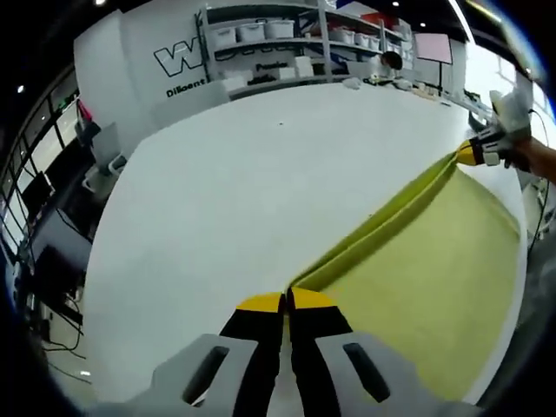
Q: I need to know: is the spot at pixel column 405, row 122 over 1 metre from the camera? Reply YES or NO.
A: NO.
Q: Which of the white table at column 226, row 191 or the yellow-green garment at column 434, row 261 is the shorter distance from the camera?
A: The yellow-green garment.
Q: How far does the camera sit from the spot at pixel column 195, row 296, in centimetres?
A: About 14.3 centimetres.
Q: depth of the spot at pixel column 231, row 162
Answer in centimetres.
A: About 30.9 centimetres.
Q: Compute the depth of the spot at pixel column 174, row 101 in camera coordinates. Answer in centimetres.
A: About 74.2 centimetres.
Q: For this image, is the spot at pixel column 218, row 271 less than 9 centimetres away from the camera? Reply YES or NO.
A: NO.
